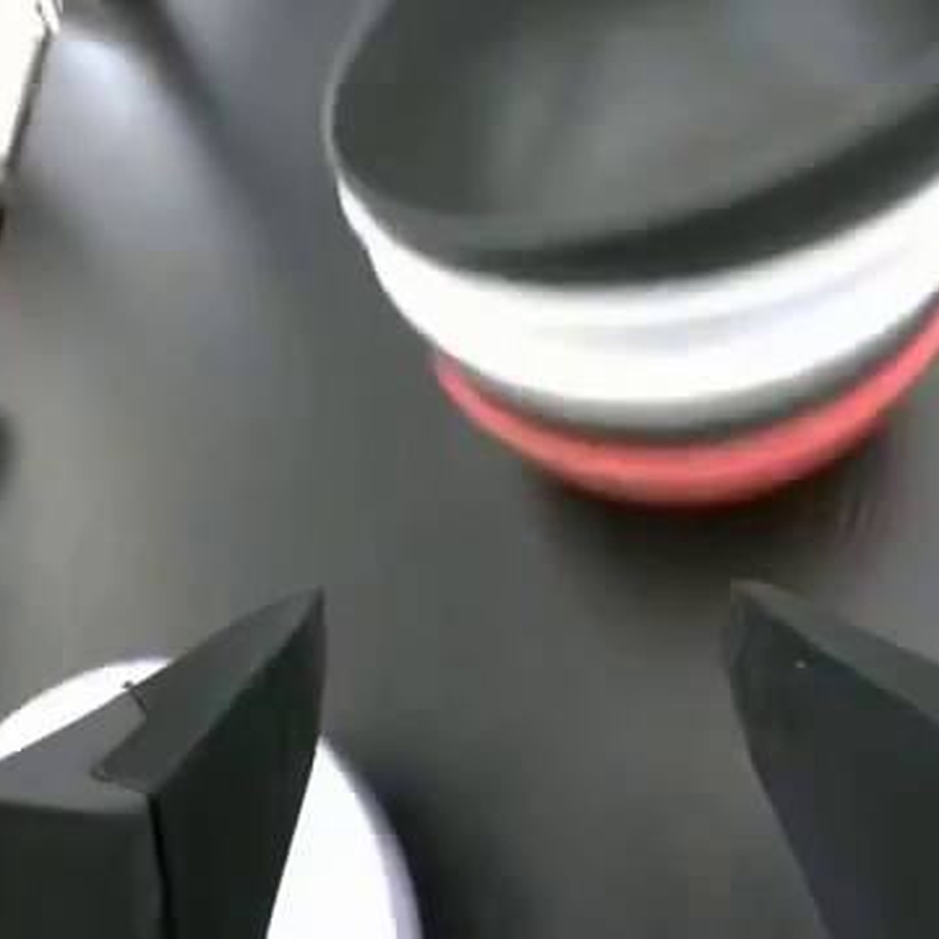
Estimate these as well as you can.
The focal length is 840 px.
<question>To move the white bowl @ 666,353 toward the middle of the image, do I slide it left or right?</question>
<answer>Left</answer>
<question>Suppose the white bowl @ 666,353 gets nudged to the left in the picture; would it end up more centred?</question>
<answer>Yes</answer>
